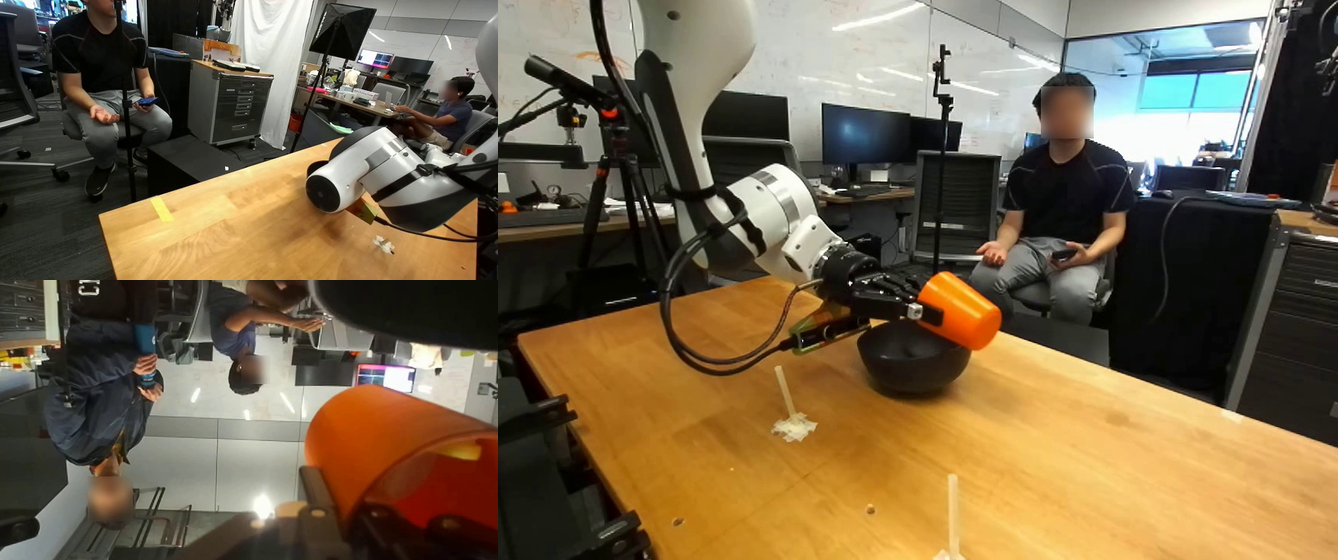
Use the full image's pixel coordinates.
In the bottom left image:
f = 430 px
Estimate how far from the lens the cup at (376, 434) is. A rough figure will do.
14 centimeters.
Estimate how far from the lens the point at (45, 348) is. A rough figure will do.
220 centimeters.
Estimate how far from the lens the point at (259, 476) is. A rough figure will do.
520 centimeters.
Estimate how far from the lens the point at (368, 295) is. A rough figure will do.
16 centimeters.
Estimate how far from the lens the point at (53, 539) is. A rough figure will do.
371 centimeters.
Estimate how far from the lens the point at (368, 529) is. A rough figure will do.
12 centimeters.
